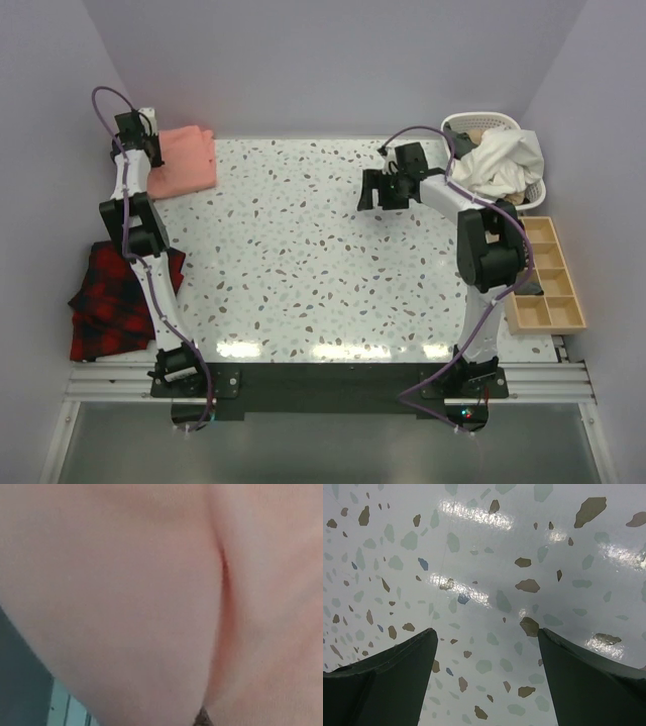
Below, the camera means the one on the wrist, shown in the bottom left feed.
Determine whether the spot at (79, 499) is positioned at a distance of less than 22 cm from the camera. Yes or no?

Yes.

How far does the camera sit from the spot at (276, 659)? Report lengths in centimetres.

14.7 cm.

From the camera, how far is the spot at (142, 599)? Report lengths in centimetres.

13.8 cm.

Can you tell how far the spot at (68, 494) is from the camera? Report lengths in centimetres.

14.3 cm.

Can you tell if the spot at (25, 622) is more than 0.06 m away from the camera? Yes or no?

Yes.

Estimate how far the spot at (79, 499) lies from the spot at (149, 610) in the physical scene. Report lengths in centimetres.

3.8 cm.

